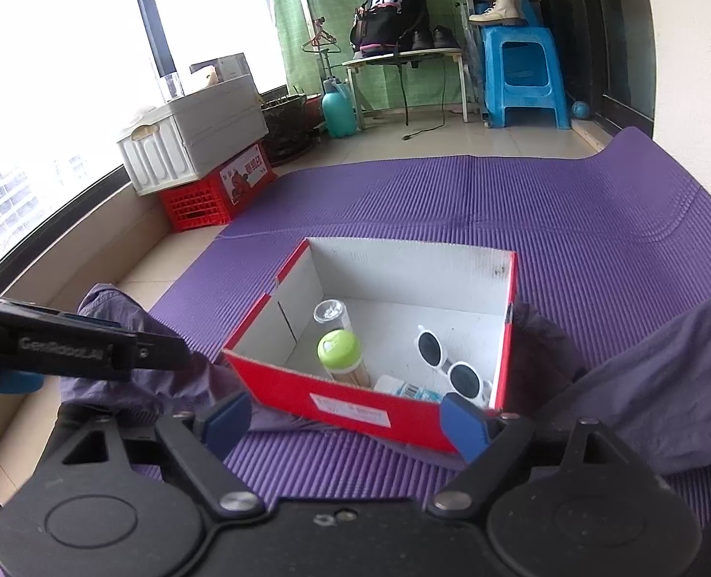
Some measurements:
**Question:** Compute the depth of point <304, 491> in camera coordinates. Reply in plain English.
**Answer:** The depth of point <304, 491> is 13.0 inches.

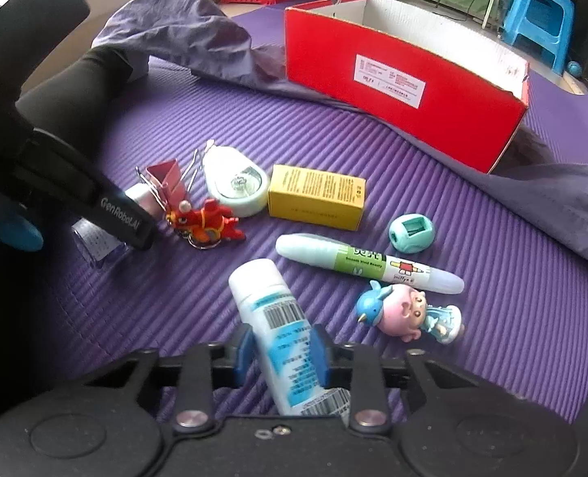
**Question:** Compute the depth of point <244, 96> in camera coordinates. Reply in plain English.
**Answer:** The depth of point <244, 96> is 13.8 inches.

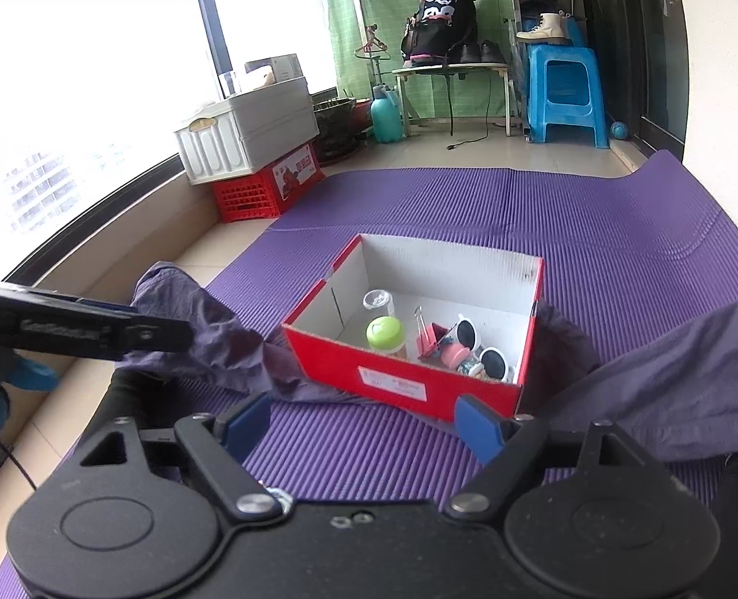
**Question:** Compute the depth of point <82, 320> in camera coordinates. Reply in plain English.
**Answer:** The depth of point <82, 320> is 4.8 inches.

